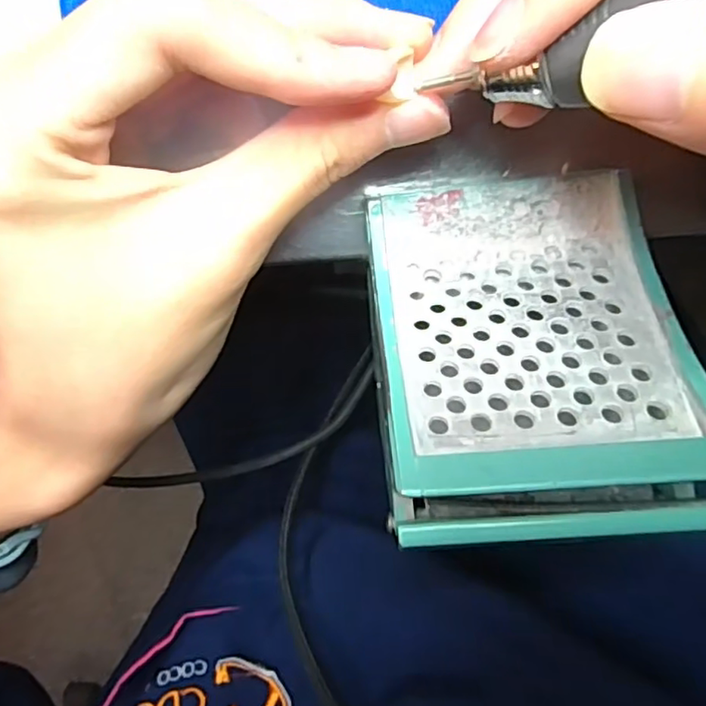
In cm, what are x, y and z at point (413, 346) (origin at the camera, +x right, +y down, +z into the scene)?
(1.5, -0.3, 16.1)

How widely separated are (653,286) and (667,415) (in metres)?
0.035

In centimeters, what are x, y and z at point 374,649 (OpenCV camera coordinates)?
(0.7, 10.6, 23.5)

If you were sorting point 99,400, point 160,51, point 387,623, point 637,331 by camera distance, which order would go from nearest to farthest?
point 160,51 → point 99,400 → point 637,331 → point 387,623

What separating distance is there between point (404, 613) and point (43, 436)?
15.7 centimetres

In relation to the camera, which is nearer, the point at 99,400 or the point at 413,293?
the point at 99,400

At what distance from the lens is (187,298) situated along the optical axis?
12.8 cm

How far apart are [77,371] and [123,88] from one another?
2.53 inches

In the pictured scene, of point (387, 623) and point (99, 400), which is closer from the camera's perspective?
point (99, 400)

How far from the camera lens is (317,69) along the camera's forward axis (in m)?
0.106

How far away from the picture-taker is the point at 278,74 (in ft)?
0.343

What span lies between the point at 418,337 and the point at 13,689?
0.964 feet

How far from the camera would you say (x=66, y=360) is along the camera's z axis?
130mm

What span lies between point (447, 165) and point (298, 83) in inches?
3.19

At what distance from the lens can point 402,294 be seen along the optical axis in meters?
0.170

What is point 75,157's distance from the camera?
4.20 inches

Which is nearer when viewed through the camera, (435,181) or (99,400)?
(99,400)

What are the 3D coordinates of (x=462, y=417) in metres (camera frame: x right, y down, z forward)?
(0.026, 0.014, 0.150)

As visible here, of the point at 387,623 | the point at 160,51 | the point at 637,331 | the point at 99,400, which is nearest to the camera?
the point at 160,51

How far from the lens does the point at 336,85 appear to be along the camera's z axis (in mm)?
109

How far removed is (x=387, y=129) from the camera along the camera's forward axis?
13.0 centimetres

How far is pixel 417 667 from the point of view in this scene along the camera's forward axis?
0.226 meters

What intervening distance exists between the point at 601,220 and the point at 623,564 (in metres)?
0.115
